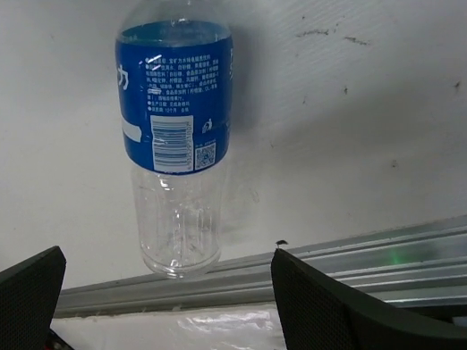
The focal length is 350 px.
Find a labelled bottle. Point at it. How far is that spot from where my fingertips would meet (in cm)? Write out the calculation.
Where the fingertips would meet: at (166, 253), depth ≈ 14.9 cm
Labelled bottle: at (174, 47), depth ≈ 15.6 cm
Forward = object depth − fingertip depth = 15.6 − 14.9 = 0.7 cm
Right of the fingertips ≈ 0.3 cm
Down from the fingertips ≈ -9.1 cm
Total distance = √(forward² + right² + down²) = √(0.7² + 0.3² + (-9.1)²) = 9.1 cm
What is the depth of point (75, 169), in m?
0.32
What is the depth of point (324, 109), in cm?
20.3
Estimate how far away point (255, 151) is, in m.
0.24
